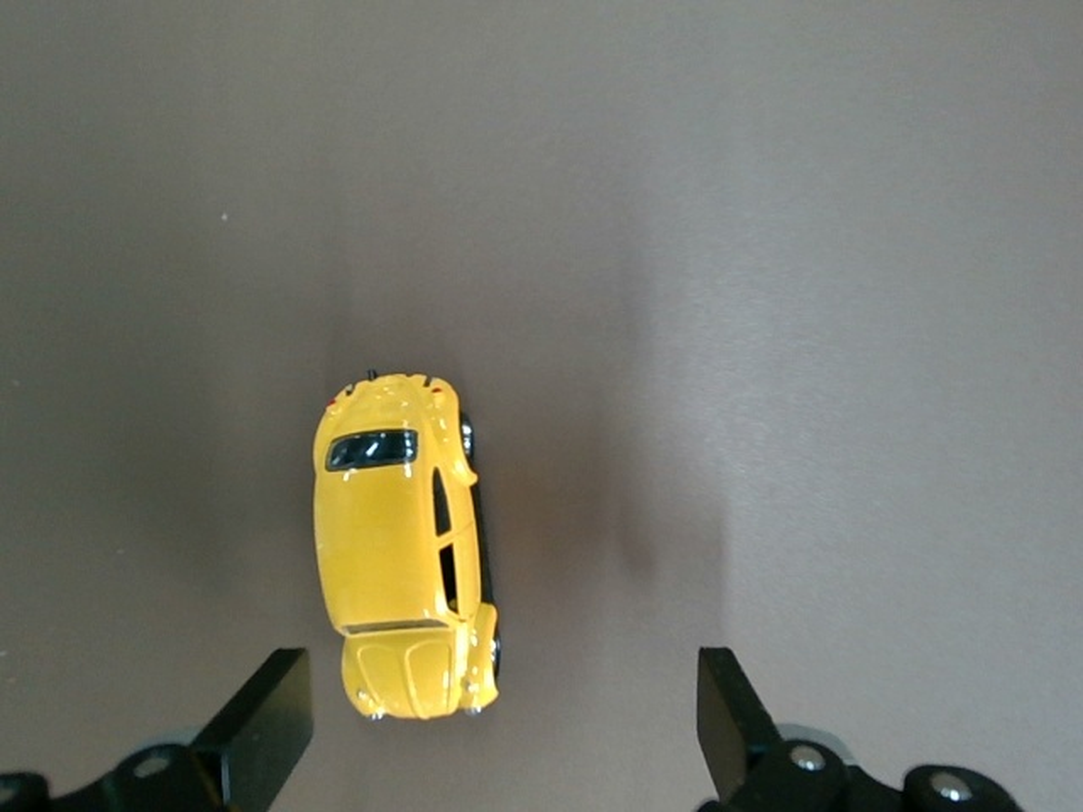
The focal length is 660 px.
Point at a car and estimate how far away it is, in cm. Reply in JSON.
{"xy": [396, 499], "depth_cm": 17.7}
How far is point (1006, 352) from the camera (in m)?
0.194
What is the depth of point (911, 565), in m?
0.201
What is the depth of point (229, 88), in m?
0.210
